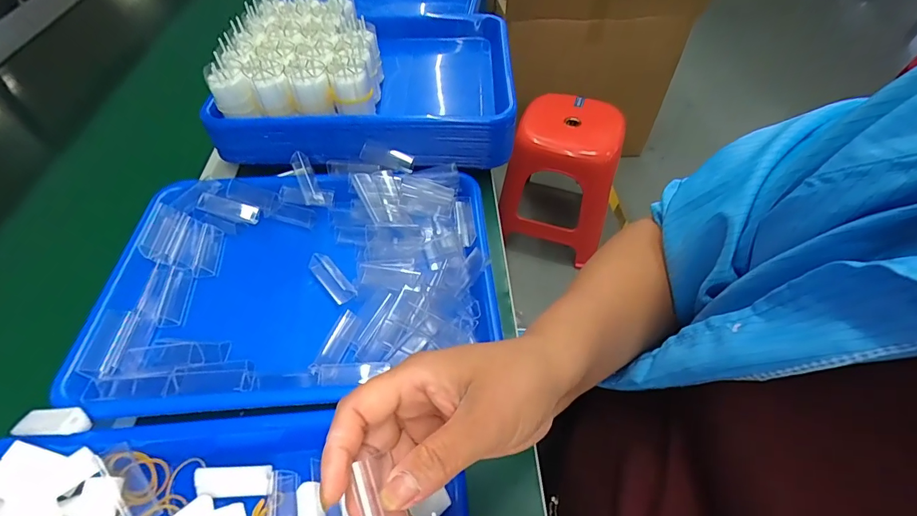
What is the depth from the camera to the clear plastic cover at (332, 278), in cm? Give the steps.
Edge pixels: (312, 255), (350, 300)
Physical size parallel to the image plane ≈ 5.4 cm
Apparent size = sqrt((350 - 312)^2 + (300 - 255)^2) = 59 px
Focal length ≈ 440 px
Distance from the camera = focal length * physical size / apparent size = 440 * 5.4 / 59 = 40.3 cm
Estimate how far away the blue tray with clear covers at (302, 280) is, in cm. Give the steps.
Edge pixels: (59, 371), (501, 334)
Physical size parallel to the image plane ≈ 39.8 cm
Apparent size = sqrt((501 - 59)^2 + (371 - 334)^2) = 444 px
Distance from the camera = focal length * physical size / apparent size = 440 * 39.8 / 444 = 39.4 cm
